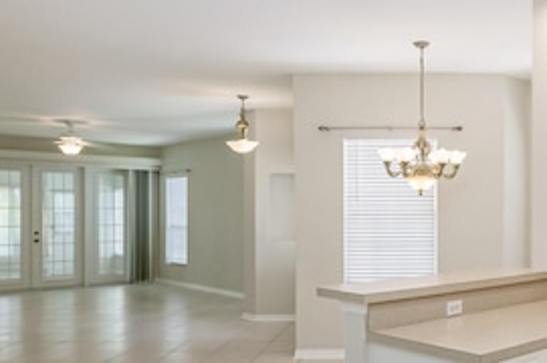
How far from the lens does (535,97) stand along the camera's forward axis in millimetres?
3685

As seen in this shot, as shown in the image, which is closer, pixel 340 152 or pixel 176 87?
pixel 340 152

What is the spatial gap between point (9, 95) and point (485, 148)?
5486 mm

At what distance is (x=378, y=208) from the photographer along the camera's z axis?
6.11 m

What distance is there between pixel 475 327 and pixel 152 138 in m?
9.76

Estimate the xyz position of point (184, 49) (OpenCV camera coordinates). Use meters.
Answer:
(-0.68, -1.09, 5.66)

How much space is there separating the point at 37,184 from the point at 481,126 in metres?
8.77

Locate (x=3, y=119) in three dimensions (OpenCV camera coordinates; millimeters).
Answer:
(-3720, -824, 10215)

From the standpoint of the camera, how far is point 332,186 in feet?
20.3

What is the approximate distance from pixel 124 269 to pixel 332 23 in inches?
380

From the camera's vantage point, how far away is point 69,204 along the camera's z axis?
12719mm

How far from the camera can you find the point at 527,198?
625 centimetres

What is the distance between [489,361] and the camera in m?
2.10

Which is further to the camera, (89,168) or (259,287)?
(89,168)

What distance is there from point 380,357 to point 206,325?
589cm

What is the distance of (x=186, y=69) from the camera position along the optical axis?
6425 millimetres

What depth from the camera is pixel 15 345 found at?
7.34m

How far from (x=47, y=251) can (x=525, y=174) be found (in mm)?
9152

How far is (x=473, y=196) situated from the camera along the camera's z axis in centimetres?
594

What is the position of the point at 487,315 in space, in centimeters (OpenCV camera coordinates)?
(107, 67, 295)

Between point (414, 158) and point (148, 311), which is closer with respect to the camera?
point (414, 158)

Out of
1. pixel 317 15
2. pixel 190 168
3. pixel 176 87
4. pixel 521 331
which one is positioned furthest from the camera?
pixel 190 168

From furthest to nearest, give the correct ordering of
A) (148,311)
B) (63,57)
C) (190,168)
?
(190,168) > (148,311) > (63,57)
